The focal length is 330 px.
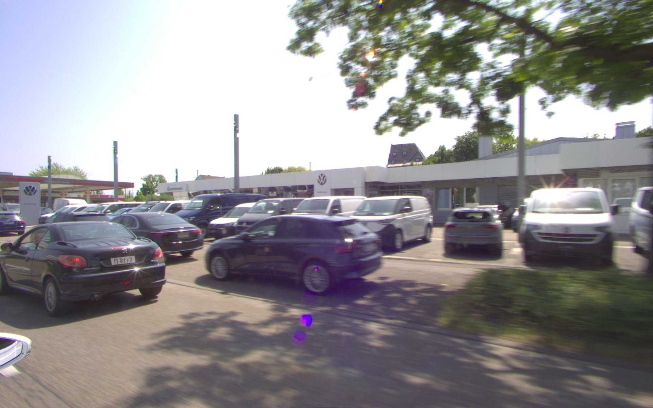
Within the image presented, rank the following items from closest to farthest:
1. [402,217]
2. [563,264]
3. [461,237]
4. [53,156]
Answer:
1. [563,264]
2. [461,237]
3. [402,217]
4. [53,156]

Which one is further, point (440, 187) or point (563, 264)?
point (440, 187)

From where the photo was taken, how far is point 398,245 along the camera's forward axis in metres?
11.4

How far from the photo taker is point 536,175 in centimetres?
2074

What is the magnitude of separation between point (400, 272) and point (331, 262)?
2879 mm

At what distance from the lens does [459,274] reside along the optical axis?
25.8ft

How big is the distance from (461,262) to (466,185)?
665 inches

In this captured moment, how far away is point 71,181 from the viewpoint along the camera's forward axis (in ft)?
171

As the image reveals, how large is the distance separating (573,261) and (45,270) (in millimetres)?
11895

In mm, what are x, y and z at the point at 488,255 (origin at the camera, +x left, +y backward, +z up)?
(-5090, -10510, -1358)

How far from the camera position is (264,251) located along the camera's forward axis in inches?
268

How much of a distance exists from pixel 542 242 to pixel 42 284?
10.4m

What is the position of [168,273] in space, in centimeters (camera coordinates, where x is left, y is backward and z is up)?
(255, -539, -98)

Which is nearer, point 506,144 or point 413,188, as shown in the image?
point 506,144

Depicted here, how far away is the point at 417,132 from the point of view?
8677mm

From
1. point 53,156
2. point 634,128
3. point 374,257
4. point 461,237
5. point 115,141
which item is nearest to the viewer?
point 374,257

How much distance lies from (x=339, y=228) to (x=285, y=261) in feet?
4.06

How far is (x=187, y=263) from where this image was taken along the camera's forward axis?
386 inches

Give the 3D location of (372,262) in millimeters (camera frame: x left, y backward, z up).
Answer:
(-857, -6220, -944)

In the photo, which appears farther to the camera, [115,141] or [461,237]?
[115,141]

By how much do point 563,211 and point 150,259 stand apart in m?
9.87

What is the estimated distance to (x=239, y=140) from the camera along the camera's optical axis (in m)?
22.3

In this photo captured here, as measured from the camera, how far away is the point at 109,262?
474 centimetres
